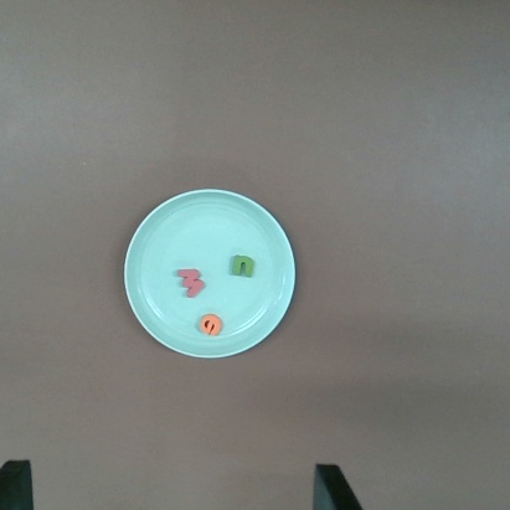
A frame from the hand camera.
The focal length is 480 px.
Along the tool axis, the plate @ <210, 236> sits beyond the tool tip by 418 mm.
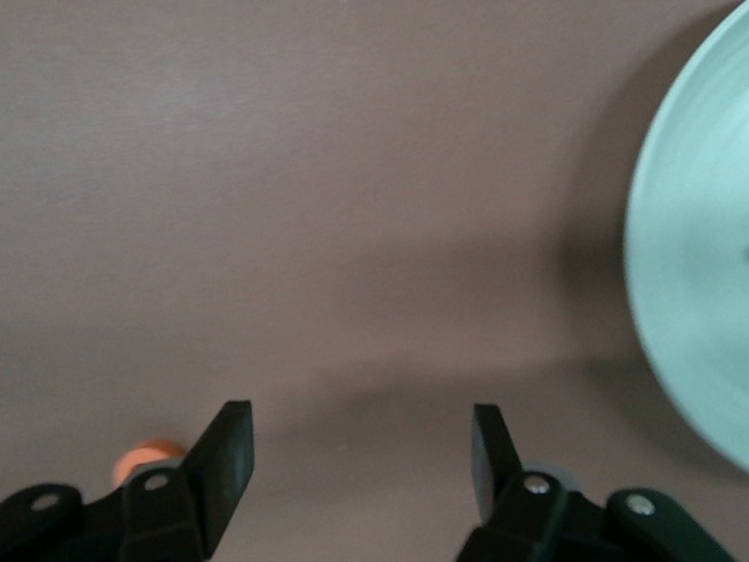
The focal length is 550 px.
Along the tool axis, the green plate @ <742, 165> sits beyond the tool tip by 47 mm.
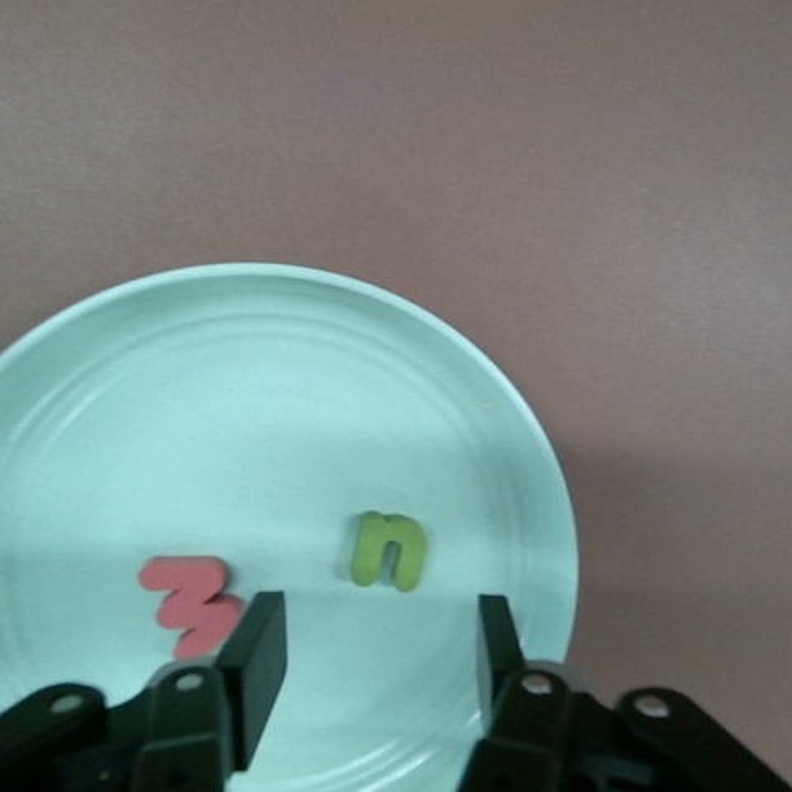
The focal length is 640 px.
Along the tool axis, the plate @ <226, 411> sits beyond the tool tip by 44 mm.
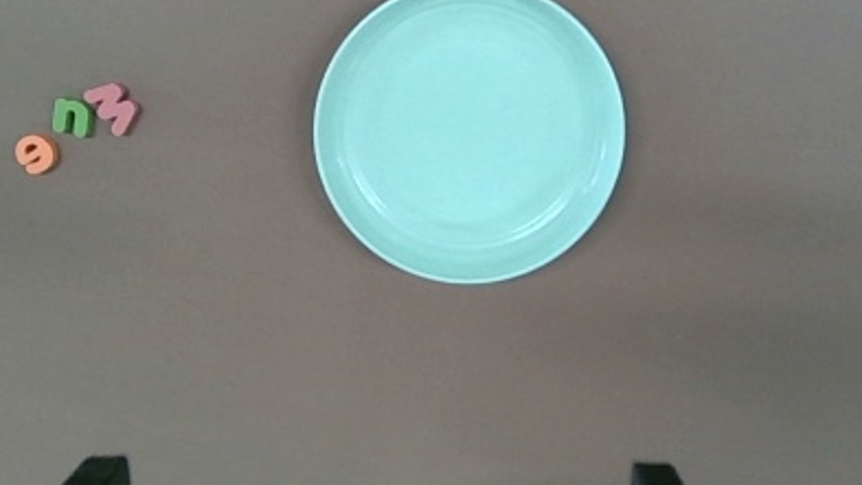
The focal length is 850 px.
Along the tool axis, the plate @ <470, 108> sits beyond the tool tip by 402 mm.
